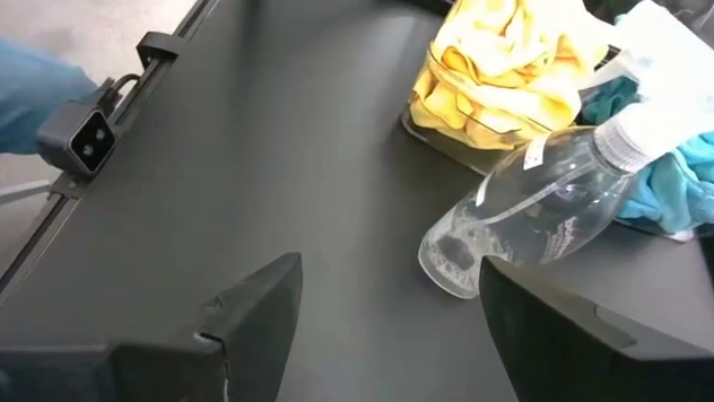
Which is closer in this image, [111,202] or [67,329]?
[67,329]

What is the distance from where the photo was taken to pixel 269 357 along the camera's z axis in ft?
0.250

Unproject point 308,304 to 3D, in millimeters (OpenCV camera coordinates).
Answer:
(-41, 89, 316)

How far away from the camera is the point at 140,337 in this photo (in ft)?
0.888

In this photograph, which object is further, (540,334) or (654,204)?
(654,204)

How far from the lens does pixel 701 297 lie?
17.61 inches

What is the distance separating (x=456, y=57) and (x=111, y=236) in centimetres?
36.3

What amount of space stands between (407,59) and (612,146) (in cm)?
35.6

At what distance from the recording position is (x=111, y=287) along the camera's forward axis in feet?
0.922

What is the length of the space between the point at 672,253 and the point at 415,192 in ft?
1.194

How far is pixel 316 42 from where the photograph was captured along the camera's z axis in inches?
18.52

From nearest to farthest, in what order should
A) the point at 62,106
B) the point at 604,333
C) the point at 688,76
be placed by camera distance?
the point at 604,333, the point at 688,76, the point at 62,106

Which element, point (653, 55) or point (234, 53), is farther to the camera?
point (234, 53)

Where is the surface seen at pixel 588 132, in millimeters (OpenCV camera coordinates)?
(136, -40, 214)

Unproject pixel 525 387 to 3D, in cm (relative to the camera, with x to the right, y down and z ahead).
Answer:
(3.9, 4.3, 8.2)

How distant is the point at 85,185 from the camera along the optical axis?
12.26 inches

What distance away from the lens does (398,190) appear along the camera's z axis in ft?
1.305

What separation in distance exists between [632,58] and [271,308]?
20.5cm

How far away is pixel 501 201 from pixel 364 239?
0.478 ft

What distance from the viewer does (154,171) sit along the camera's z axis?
334 millimetres

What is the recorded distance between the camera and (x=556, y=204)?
0.231m

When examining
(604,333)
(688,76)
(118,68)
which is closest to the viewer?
(604,333)

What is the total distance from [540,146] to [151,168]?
320 mm
